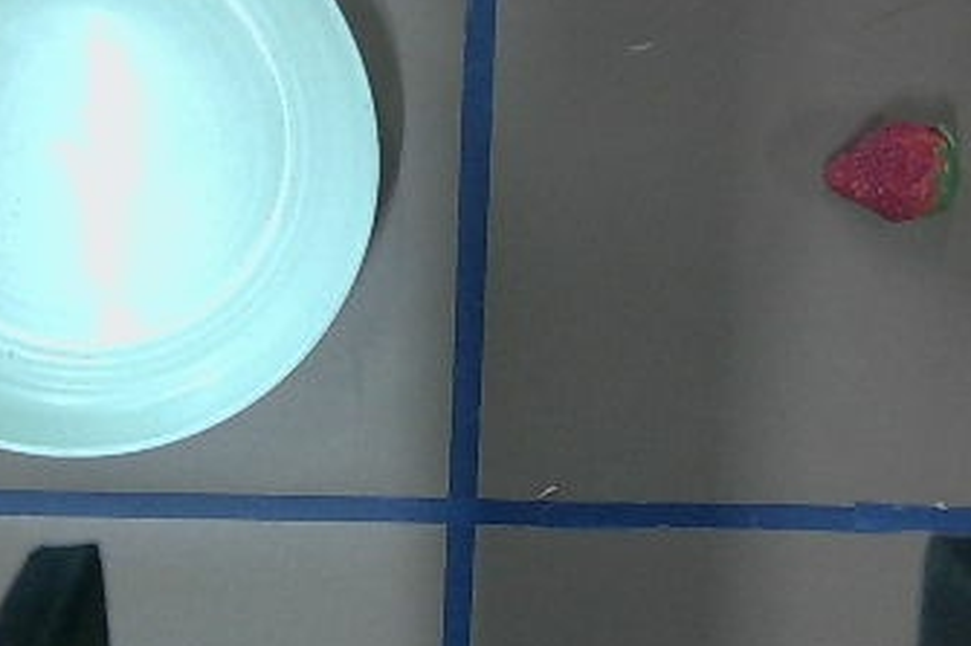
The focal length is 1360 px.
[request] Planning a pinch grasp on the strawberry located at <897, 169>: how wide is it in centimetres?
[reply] 4 cm
